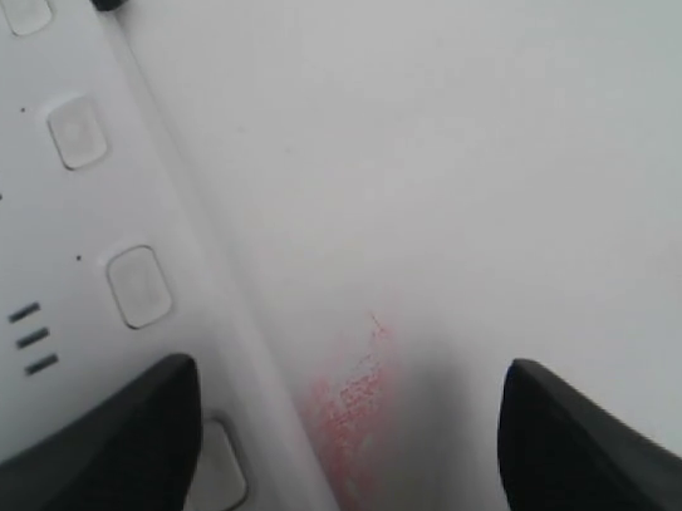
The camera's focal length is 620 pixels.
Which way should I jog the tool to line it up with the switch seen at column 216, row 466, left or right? left
